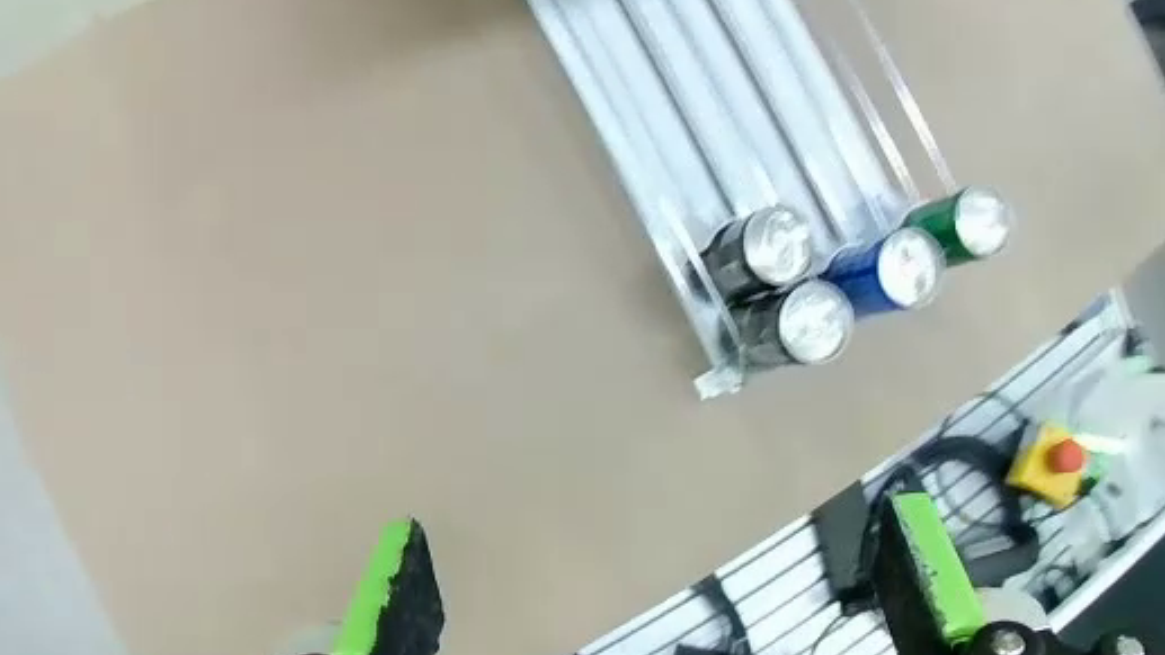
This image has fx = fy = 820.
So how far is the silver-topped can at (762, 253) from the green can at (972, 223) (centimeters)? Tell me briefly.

16.1 centimetres

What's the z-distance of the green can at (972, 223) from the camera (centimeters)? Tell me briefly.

The camera is 52.7 centimetres from the green can at (972, 223).

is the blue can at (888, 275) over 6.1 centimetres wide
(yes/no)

No

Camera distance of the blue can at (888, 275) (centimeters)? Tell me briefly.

It's roughly 50.7 centimetres from the lens.

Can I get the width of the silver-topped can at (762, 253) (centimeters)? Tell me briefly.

Best guess: 4.8 centimetres.

